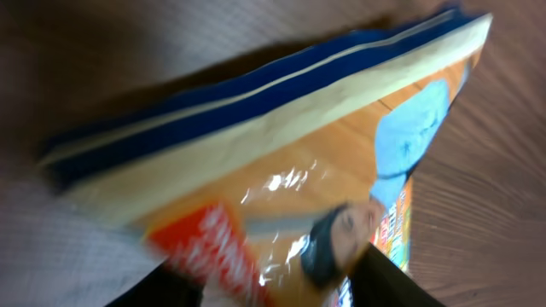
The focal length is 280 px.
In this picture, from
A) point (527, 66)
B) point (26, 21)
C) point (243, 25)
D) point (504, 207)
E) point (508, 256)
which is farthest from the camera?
point (508, 256)

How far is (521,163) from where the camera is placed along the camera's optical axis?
21.8 cm

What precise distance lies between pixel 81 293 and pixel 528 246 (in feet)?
1.233

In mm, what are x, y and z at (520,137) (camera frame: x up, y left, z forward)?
(12, -185, 205)

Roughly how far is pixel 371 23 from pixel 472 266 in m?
0.235

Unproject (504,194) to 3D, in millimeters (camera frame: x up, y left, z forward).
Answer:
(-32, -187, 222)

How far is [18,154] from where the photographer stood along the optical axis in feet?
0.276

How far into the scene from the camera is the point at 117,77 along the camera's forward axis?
0.089m

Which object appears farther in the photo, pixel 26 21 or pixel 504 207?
pixel 504 207

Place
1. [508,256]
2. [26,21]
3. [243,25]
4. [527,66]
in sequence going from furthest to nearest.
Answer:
[508,256], [527,66], [243,25], [26,21]

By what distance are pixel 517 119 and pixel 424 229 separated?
10.4 centimetres

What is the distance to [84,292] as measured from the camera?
106mm

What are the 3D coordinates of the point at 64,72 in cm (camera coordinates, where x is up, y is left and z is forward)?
(2.5, 6.3, 8.3)

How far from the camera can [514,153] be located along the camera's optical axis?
208mm

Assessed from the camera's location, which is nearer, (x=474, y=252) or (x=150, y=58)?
(x=150, y=58)

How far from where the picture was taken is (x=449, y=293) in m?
0.238

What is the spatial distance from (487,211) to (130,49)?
0.266m

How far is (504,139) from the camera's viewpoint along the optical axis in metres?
0.196

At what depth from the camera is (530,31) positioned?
0.555ft

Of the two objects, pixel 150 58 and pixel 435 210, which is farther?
pixel 435 210

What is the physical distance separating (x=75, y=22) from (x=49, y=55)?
0.012 m

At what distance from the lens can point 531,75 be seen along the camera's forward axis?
0.184 m
